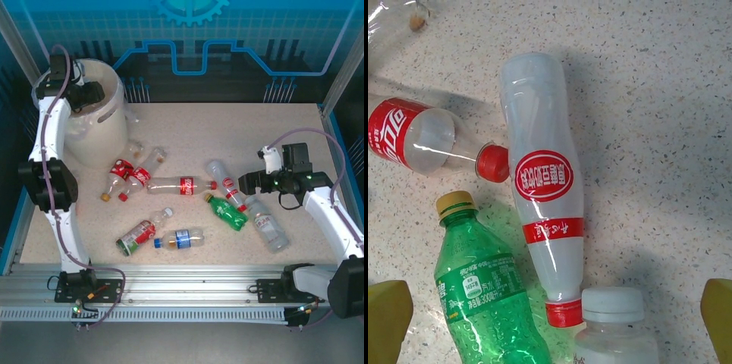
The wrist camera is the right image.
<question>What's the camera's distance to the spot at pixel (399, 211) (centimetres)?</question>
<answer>Approx. 30.3 cm.</answer>
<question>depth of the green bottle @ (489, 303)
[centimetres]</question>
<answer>Approx. 19.6 cm.</answer>
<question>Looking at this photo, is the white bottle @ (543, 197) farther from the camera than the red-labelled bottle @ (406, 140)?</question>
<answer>No.</answer>
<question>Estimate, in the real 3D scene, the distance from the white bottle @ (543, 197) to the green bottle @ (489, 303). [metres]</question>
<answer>Approx. 0.079 m.</answer>
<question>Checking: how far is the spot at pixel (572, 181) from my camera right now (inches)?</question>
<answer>Approx. 8.5 in.</answer>
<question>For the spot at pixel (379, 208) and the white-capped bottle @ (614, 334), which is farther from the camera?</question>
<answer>The spot at pixel (379, 208).</answer>
